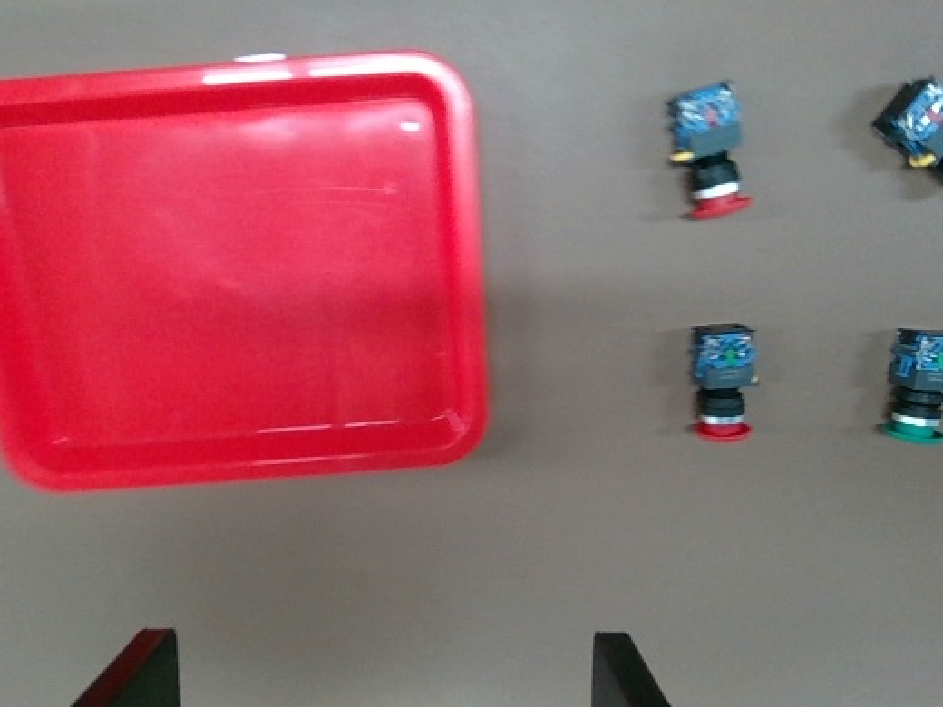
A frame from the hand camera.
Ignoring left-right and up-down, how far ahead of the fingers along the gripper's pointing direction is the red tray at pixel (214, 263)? 0.316 metres
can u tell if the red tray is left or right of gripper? Left
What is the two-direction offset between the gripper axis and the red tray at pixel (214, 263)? Left: 0.135 metres and up: 0.114 metres
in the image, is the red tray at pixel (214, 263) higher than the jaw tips Yes
